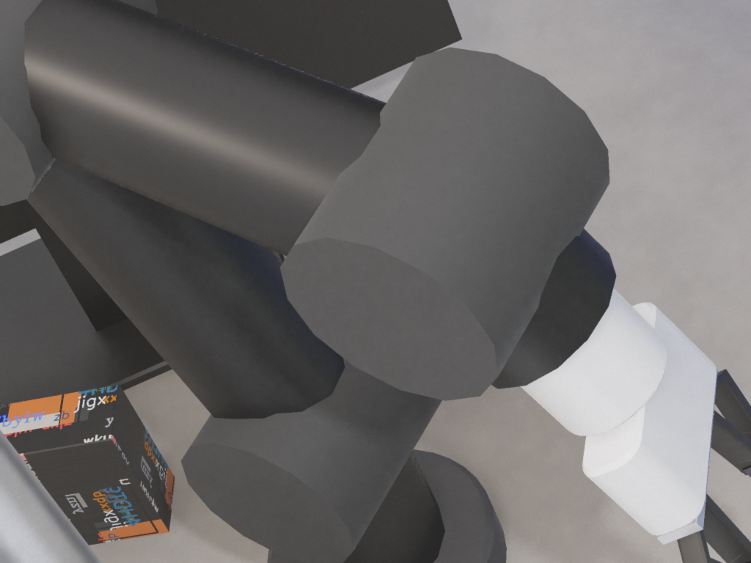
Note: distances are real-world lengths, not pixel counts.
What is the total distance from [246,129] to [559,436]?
0.469 metres

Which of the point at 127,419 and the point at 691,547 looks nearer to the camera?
the point at 691,547

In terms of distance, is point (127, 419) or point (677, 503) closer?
point (677, 503)

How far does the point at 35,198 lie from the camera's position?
1.248 metres

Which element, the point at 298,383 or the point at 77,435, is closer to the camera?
the point at 298,383

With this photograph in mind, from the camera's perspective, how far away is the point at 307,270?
1.085 m

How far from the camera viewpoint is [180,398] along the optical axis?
5.380 ft

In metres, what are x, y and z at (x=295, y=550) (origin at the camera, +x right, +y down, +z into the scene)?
(-0.045, 0.151, 1.385)

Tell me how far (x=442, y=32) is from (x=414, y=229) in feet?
1.991

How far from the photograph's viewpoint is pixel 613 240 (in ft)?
5.304

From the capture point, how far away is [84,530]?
5.138 ft

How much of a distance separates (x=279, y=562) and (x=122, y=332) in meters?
0.271

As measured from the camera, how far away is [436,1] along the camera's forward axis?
63.73 inches

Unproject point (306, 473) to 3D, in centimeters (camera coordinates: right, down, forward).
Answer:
(-3.6, 10.2, 131.3)

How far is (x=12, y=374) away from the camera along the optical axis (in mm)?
1688

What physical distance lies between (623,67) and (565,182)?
645 mm

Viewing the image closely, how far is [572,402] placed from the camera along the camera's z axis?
113.9cm

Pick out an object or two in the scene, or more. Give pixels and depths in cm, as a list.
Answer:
- box (94, 462): 151.3 cm
